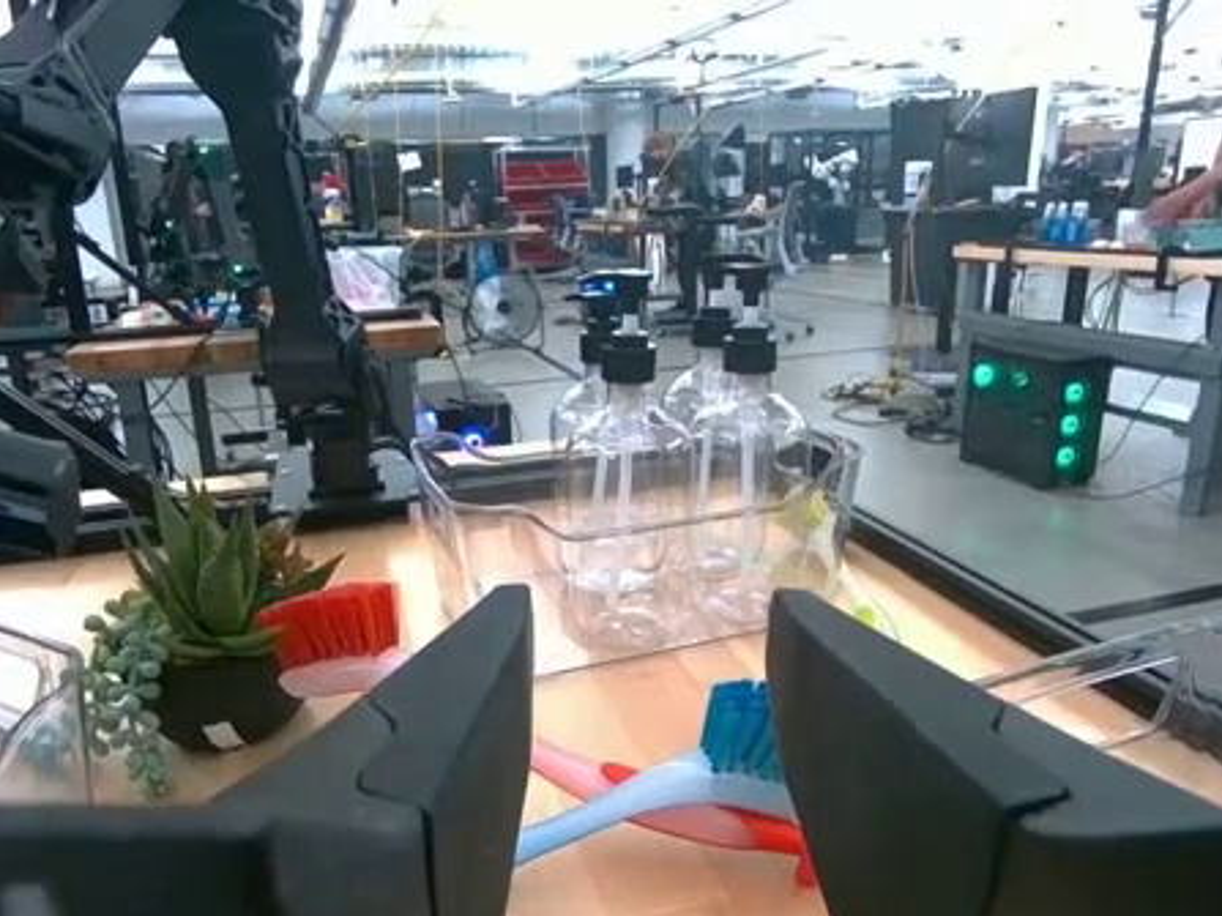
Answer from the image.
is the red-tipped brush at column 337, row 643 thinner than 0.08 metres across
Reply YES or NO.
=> YES
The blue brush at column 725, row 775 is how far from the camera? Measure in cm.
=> 33.6 centimetres
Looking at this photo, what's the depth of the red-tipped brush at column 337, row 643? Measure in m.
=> 0.394 metres
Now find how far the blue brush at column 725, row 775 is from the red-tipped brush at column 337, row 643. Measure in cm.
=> 17.6 centimetres
